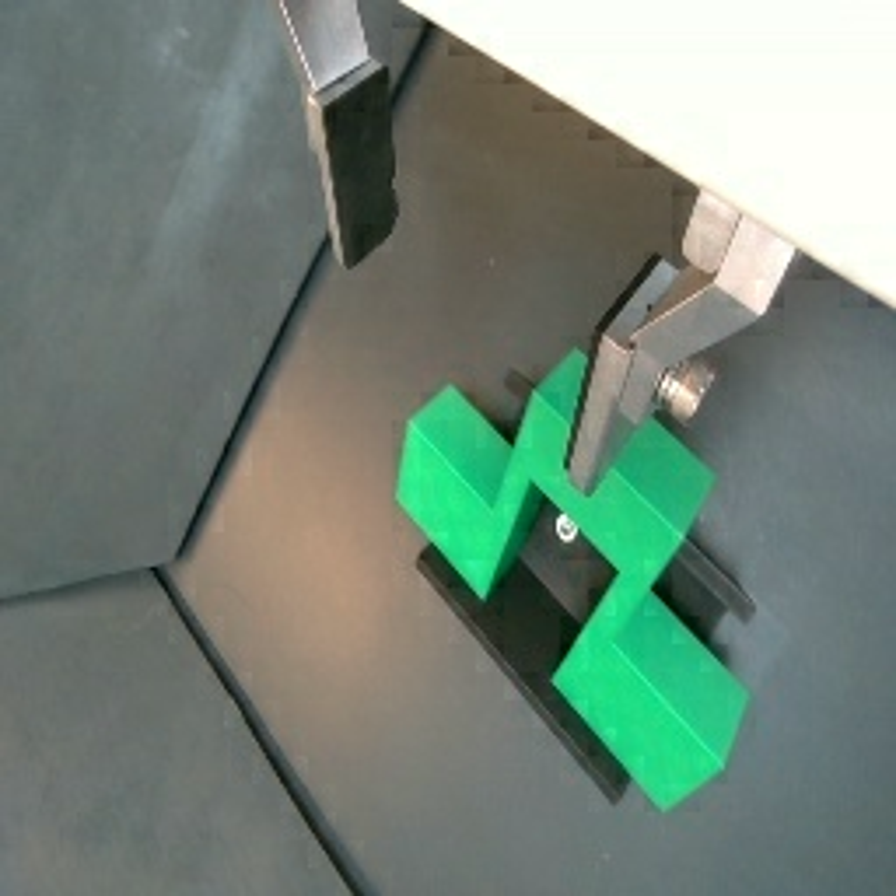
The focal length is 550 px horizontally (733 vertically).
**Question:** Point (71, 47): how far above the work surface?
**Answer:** Its height is 10.5 cm.

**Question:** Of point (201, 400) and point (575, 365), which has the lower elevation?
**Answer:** It's point (201, 400).

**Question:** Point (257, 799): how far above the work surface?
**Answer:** It's 1.7 cm up.

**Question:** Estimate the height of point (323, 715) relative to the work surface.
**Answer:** It's 0.0 cm up.

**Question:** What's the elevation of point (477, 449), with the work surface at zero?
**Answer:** Its height is 4.6 cm.

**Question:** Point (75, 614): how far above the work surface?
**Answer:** Its height is 4.1 cm.

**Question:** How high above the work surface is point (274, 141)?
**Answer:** It's 3.8 cm up.

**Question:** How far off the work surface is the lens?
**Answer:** The camera is at 28.3 cm.

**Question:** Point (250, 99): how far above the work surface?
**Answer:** It's 5.1 cm up.

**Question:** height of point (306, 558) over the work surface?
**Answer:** It's 0.0 cm up.

